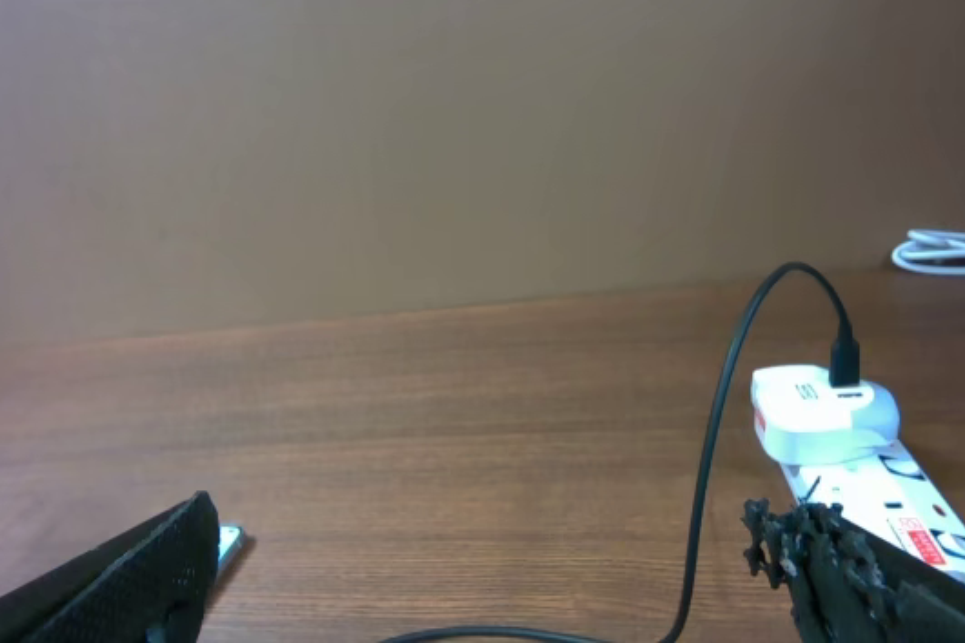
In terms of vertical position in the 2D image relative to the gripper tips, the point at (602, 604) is further down.
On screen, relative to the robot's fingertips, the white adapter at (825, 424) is higher.
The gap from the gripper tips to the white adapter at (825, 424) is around 273 mm.
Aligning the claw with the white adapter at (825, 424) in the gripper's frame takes 168 mm to the right and 109 mm down.
